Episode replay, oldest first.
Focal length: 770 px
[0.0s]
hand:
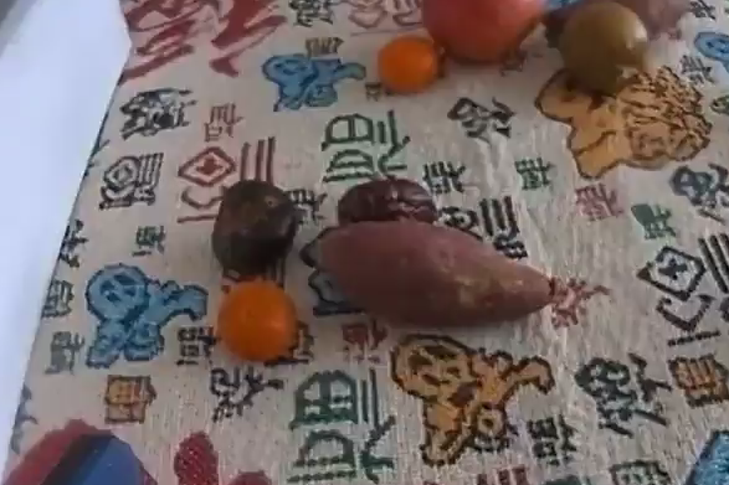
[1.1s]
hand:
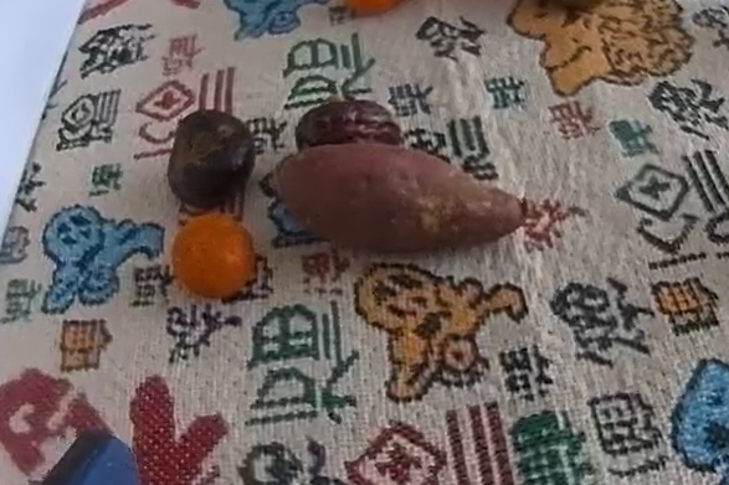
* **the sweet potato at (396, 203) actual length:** 3.7 inches.
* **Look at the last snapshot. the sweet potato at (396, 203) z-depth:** 10.7 inches.
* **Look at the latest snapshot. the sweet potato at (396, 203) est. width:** 1.5 inches.
